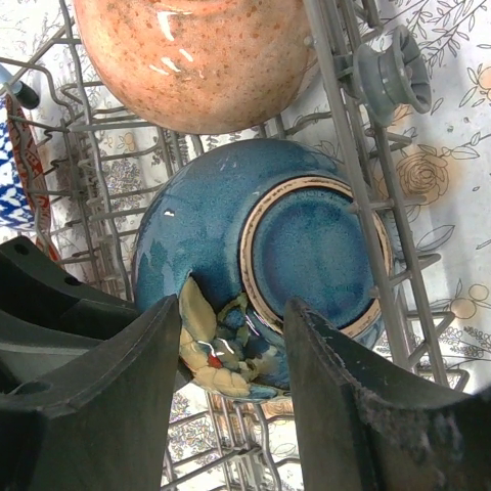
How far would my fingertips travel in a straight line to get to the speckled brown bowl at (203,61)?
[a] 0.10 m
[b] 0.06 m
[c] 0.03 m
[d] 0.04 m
[a]
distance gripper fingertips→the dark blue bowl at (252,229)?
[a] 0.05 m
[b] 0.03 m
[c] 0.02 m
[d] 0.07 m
[b]
